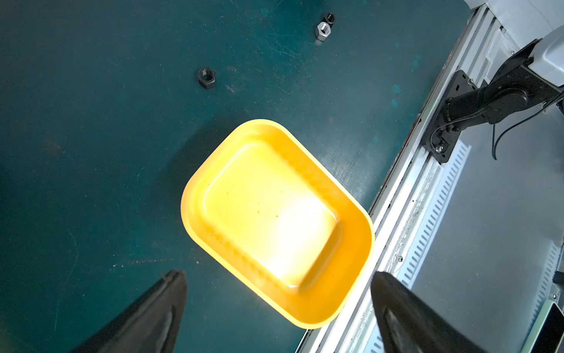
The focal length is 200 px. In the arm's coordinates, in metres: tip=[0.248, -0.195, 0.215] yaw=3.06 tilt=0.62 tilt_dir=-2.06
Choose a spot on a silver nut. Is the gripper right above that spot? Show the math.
Silver nut: pixel (322, 30)
Where the gripper would land: (241, 221)
Offset right in the picture ≈ 0.134 m
Offset up in the picture ≈ 0.301 m
Picture right, in the arm's axes = (cos(yaw), sin(yaw)) = (cos(3.06), sin(3.06)) = (-0.997, 0.082)
Picture up, in the arm's axes = (-sin(yaw), cos(yaw)) = (-0.082, -0.997)
Move = offset right * picture right + offset up * picture up = 0.134 * (-0.997, 0.082) + 0.301 * (-0.082, -0.997) = (-0.158, -0.289) m
New position = tip + move = (0.248, -0.195) + (-0.158, -0.289) = (0.090, -0.484) m
Distance to move = sqrt((-0.158)^2 + (-0.289)^2) = 0.329 m
Lined up (within 0.02 m)? 0.329 >= 0.02, so no
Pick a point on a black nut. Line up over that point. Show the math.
Black nut: pixel (206, 74)
Where the gripper would land: (241, 221)
Offset right in the picture ≈ -0.052 m
Offset up in the picture ≈ 0.198 m
Picture right, in the arm's axes = (cos(yaw), sin(yaw)) = (cos(3.06), sin(3.06)) = (-0.997, 0.082)
Picture up, in the arm's axes = (-sin(yaw), cos(yaw)) = (-0.082, -0.997)
Move = offset right * picture right + offset up * picture up = -0.052 * (-0.997, 0.082) + 0.198 * (-0.082, -0.997) = (0.036, -0.202) m
New position = tip + move = (0.248, -0.195) + (0.036, -0.202) = (0.284, -0.397) m
Distance to move = sqrt(0.036^2 + (-0.202)^2) = 0.205 m
Already lined up (within 0.02 m)? 0.205 >= 0.02, so no
